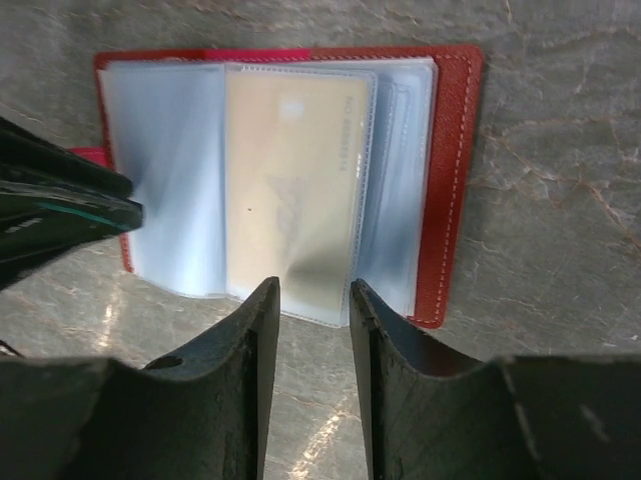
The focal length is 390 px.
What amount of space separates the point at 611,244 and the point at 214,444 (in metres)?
0.14

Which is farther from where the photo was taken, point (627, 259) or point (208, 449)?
point (627, 259)

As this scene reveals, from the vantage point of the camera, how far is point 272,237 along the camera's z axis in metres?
0.16

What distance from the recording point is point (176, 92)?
15.7 cm

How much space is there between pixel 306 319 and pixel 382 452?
93 mm

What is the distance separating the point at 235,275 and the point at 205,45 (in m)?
0.10

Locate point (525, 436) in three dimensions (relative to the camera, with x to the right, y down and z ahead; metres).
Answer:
(0.017, 0.016, 0.032)

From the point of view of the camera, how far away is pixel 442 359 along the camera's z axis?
0.243 feet

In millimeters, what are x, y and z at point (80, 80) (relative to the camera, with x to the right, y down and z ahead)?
(-110, -75, 180)

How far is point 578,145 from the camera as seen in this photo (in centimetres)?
12.8

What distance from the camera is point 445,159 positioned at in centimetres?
13.7

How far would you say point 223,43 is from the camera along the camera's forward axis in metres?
0.15

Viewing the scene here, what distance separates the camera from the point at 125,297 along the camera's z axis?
21.3 centimetres

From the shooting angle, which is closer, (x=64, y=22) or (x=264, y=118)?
(x=264, y=118)

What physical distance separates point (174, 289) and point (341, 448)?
11.5 cm

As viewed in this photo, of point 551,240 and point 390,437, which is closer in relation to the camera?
point 390,437

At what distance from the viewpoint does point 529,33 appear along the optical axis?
12.3 centimetres

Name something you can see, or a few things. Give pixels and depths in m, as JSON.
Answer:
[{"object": "beige credit card", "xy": [290, 170], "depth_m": 0.147}]
